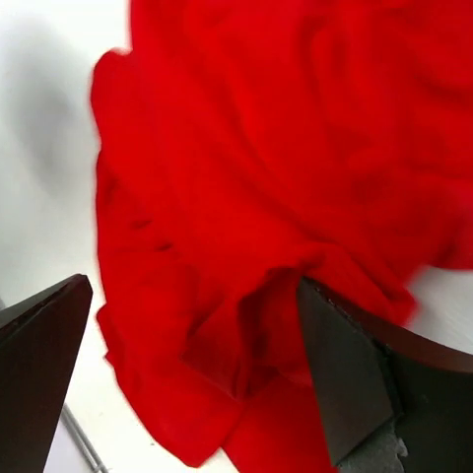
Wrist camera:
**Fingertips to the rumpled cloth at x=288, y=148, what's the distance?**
9.6 centimetres

